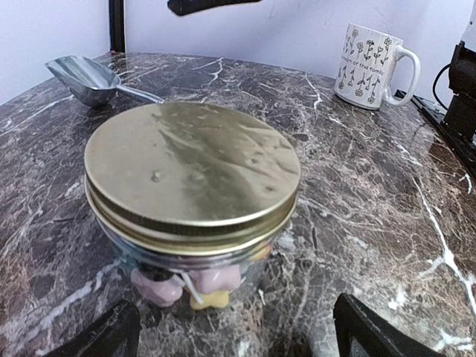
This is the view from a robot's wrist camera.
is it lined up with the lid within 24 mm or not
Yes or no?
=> No
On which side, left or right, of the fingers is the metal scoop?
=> Left
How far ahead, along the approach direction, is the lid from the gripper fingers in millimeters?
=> 9 mm
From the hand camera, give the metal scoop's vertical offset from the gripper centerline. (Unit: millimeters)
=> Up: 86 mm
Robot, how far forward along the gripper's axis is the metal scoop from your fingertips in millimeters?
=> 214 mm
